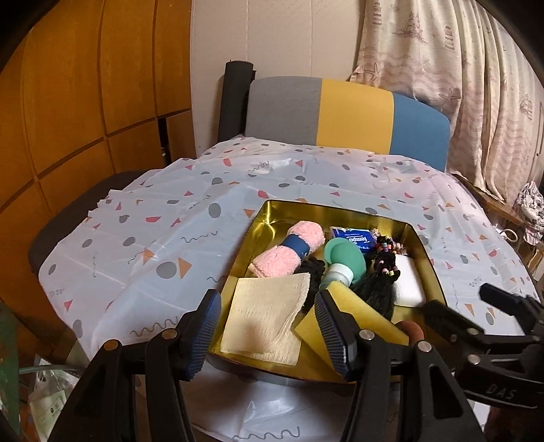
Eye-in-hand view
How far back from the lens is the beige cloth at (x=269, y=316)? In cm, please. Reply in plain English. The beige cloth at (x=269, y=316) sits 21 cm from the camera.
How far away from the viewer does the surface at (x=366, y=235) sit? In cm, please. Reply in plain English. The range from the camera to the surface at (x=366, y=235) is 31 cm.
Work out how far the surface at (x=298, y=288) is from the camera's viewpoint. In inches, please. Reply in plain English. The surface at (x=298, y=288) lies at roughly 9 in from the camera.
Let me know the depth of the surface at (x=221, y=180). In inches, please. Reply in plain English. The camera is separated from the surface at (x=221, y=180) by 21 in.
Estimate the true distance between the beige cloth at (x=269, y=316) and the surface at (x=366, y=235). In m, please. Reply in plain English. The distance separating the beige cloth at (x=269, y=316) and the surface at (x=366, y=235) is roughly 0.21 m.
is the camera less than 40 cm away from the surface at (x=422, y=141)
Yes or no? No.
